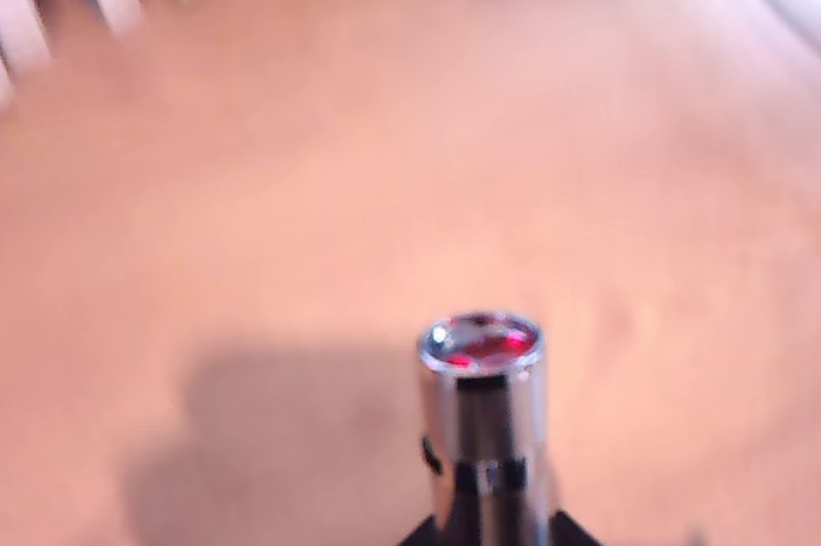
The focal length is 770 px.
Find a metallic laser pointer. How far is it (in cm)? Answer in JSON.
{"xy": [482, 462], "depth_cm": 10.1}
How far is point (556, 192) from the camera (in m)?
0.218
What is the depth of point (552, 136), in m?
0.220
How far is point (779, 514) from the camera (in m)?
0.213
